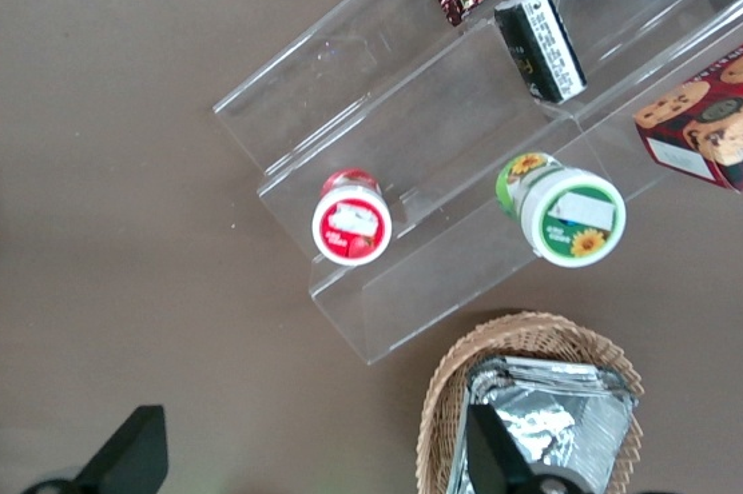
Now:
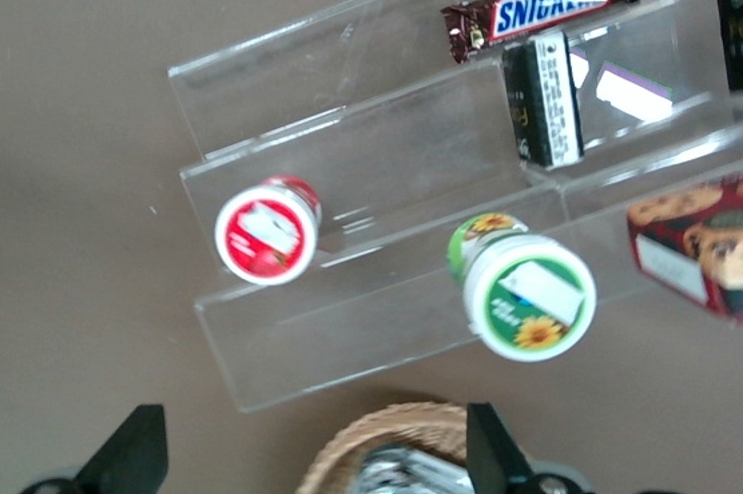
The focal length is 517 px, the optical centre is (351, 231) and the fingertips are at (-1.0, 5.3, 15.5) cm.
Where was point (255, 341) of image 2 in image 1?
[362, 308]
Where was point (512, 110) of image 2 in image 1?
[516, 60]
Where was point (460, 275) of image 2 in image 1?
[514, 214]
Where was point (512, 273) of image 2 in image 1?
[556, 204]
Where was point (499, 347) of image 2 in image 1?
[560, 261]
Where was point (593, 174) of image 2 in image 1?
[599, 96]
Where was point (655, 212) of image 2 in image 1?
[657, 115]
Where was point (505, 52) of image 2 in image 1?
[497, 13]
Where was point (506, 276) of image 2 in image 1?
[552, 208]
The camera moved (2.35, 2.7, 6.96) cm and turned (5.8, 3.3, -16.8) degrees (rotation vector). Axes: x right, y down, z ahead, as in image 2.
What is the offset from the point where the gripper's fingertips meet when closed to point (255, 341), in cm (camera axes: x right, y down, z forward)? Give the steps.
Same point in image 1: (362, 308)
Lens distortion: small
Without the rotation = (362, 308) rotated by (-5.8, -3.3, 16.8) degrees = (302, 357)
Shift in x = 302 - 255 = 47 px
Pixels from centre = 302 - 351 = -49 px
Depth = (focal length * move right - pixels from centre * move ahead) / shift = (517 * 2.35 - (-49) * 6.96) / 47 = (1214.95 - (-341.04)) / 47 = 1555.99 / 47 = 33.1 cm
Right of the camera = (x - centre x) * depth / focal length = (255 - 351) * 33.1 / 517 = -6.1 cm
Down from the camera = (y - centre y) * depth / focal length = (341 - 231) * 33.1 / 517 = 7.0 cm
From the fingertips = (right, down, depth) - fingertips = (-6.1, 7.0, 33.1) - (-1.0, 5.3, 15.5) = (-5.1, 1.7, 17.6) cm
Is that point where the fingertips would close? no
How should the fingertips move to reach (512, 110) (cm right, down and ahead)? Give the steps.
Same point in image 1: (516, 60)
Lens distortion: small
Without the rotation = (516, 60) rotated by (-5.8, -3.3, 16.8) degrees = (514, 166)
Shift in y = 166 - 110 = 56 px
Pixels from centre = 166 - 231 = -65 px
Depth = (focal length * move down - pixels from centre * move ahead) / shift = (517 * 2.7 - (-65) * 6.96) / 56 = (1395.9 - (-452.4)) / 56 = 1848.3 / 56 = 33.0 cm
Right of the camera = (x - centre x) * depth / focal length = (512 - 351) * 33.0 / 517 = 10.3 cm
Down from the camera = (y - centre y) * depth / focal length = (110 - 231) * 33.0 / 517 = -7.7 cm
From the fingertips = (right, down, depth) - fingertips = (10.3, -7.7, 33.0) - (-1.0, 5.3, 15.5) = (11.3, -13.0, 17.5) cm
Is that point where the fingertips would close? no
